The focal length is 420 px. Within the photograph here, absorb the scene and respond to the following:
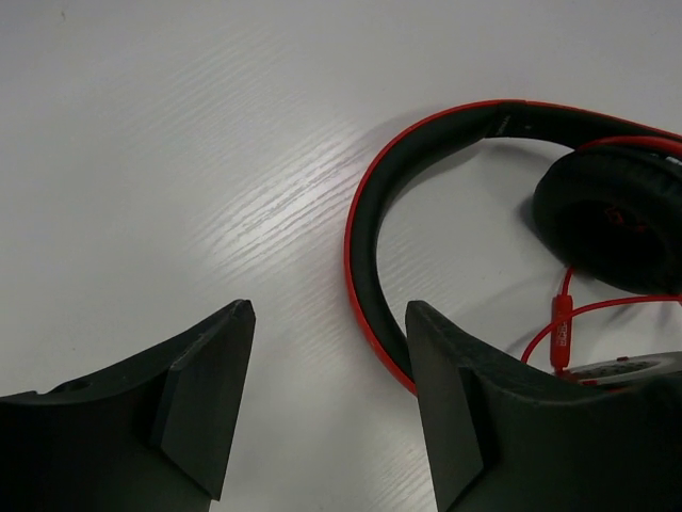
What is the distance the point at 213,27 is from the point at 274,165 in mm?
90

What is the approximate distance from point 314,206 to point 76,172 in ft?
0.42

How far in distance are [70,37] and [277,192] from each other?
0.14 metres

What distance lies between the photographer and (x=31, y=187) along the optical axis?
0.22 metres

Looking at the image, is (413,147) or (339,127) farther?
(339,127)

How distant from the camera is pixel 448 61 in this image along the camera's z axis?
253mm

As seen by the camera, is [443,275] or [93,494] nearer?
[93,494]

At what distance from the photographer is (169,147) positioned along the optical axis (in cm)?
22.8

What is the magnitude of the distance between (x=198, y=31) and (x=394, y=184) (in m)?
0.15

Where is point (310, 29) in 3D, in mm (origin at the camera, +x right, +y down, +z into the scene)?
(-20, -138, 245)

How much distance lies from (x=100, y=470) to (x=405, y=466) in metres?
0.19

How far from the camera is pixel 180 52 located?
0.23 m

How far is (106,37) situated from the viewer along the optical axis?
0.757ft

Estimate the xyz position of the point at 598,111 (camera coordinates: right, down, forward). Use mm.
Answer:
(160, -95, 260)

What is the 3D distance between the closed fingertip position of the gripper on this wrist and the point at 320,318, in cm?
7.9

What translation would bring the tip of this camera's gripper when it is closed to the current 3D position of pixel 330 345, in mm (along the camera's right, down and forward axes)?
(-1, 29, 76)

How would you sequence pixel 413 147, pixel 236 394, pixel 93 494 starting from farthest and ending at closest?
pixel 413 147 > pixel 236 394 > pixel 93 494

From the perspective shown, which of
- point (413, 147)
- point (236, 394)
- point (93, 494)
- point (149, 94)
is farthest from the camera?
point (149, 94)

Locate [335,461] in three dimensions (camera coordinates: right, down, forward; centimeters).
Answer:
(-0.5, 10.5, 21.9)

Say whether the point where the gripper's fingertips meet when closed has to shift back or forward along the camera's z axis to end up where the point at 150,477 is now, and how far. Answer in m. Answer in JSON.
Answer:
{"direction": "back", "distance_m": 0.076}

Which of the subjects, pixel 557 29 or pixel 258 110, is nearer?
pixel 258 110

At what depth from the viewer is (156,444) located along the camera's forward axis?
0.244ft

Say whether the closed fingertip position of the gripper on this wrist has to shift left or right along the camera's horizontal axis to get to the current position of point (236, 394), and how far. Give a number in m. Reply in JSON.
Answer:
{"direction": "left", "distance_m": 0.027}

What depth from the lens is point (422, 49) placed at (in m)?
0.25

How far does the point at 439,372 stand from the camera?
98mm

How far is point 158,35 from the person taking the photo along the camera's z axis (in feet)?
0.77

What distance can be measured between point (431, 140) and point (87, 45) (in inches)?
7.73
